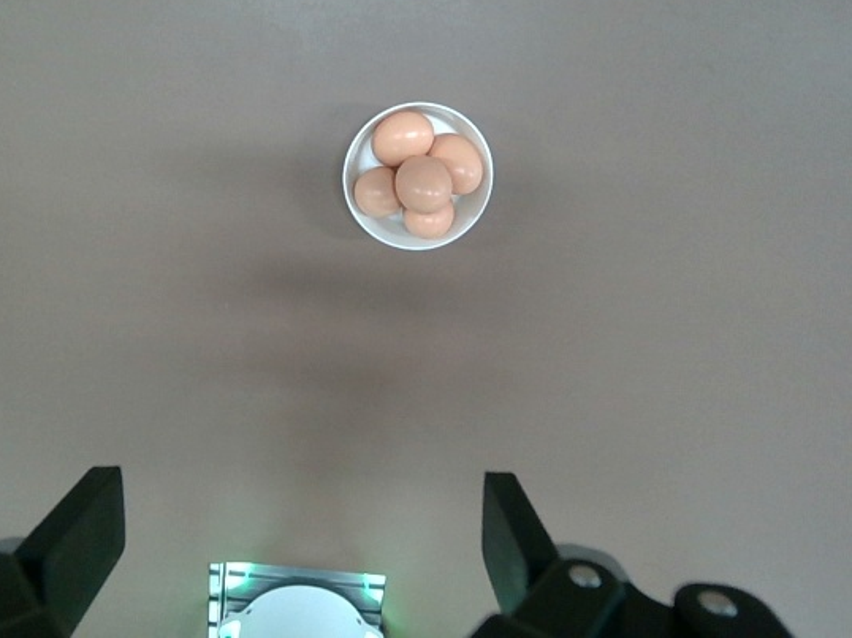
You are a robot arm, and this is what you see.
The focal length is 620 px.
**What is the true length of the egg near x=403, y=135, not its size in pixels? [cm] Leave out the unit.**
5

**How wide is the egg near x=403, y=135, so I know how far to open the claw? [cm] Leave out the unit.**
4

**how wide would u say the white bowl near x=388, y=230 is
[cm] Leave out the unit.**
12

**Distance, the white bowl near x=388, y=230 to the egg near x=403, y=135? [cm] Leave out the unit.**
8

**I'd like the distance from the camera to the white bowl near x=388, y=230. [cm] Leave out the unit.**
51

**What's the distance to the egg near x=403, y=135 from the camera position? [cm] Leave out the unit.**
48

